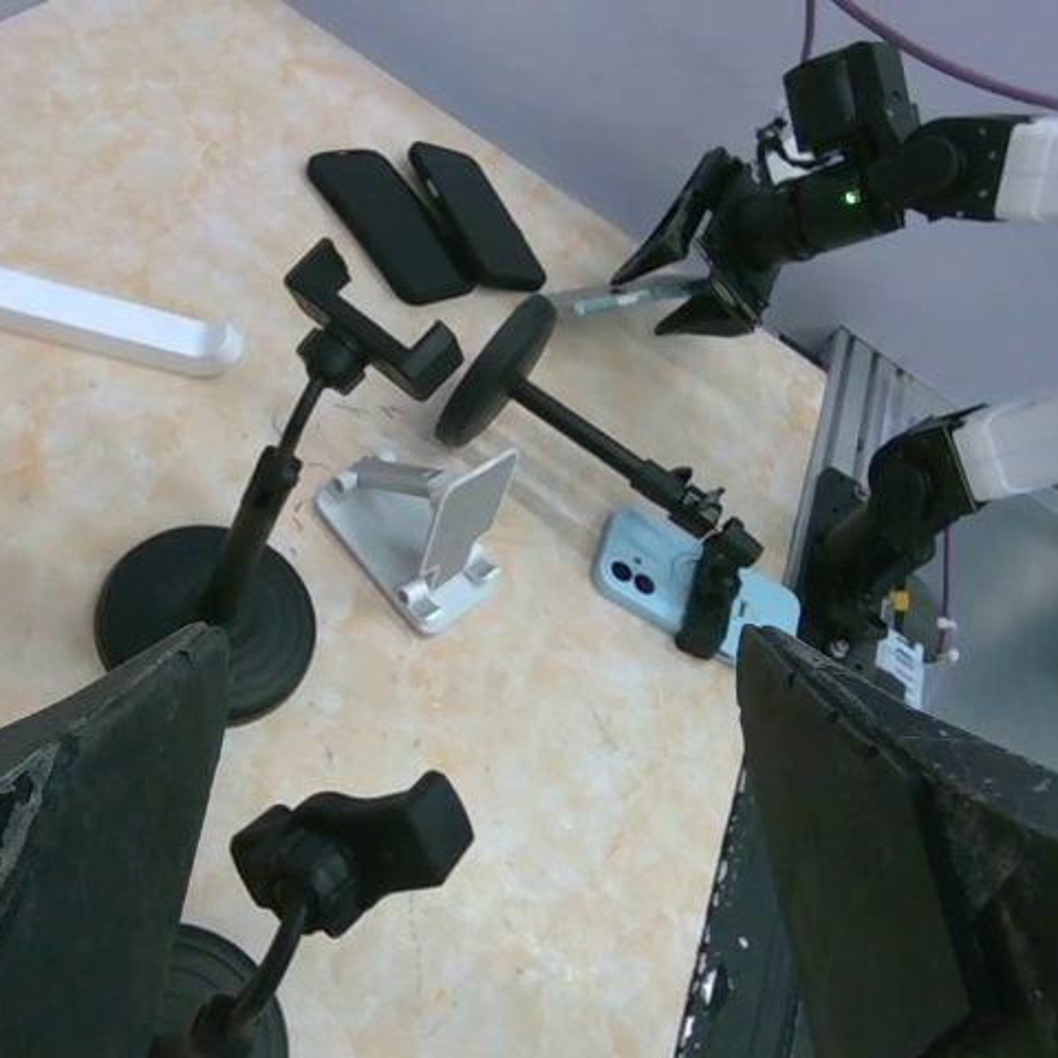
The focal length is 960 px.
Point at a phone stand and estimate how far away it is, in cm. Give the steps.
Pixel: (426, 583)
Edges: (416, 465), (419, 630)
Size in the image = sqrt((419 - 416)^2 + (630 - 465)^2) = 165 px
Physical size: about 9.4 cm
Depth = focal length * physical size / size in the image = 960 * 9.4 / 165 = 54.7 cm
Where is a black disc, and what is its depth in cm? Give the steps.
Pixel: (523, 331)
Edges: (445, 446), (548, 300)
Size in the image = sqrt((548 - 445)^2 + (446 - 300)^2) = 179 px
Physical size: about 11.0 cm
Depth = focal length * physical size / size in the image = 960 * 11.0 / 179 = 59.0 cm
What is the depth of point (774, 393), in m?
0.84
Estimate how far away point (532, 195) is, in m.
0.84
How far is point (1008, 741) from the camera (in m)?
0.71
